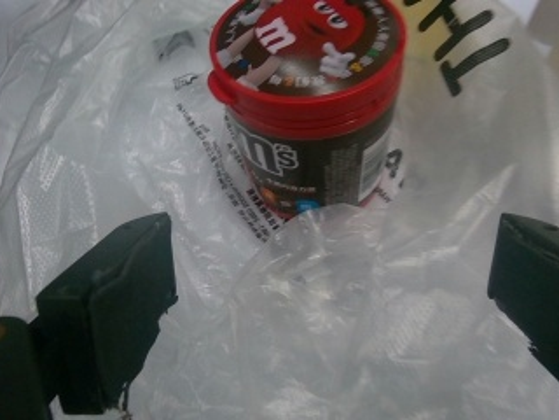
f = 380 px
What's the range from the camera to the jar seen at <308, 105>? Answer: 108 millimetres
Please determine whether pixel <172, 280> is closer to the camera than pixel <296, 21>. Answer: yes
Distance of the bag seen at <348, 296> from the lens? Answer: 124 millimetres
Let me know the depth of pixel <280, 140>. Answer: 122 millimetres
pixel <283, 209> vs pixel <517, 118>, which is further away Answer: pixel <283, 209>
Calculate the distance from the jar seen at <308, 105> to the bag seen at <348, 296>. Answer: 62 millimetres
From this vantage point, how far off is pixel <400, 100>? Answer: 180 millimetres
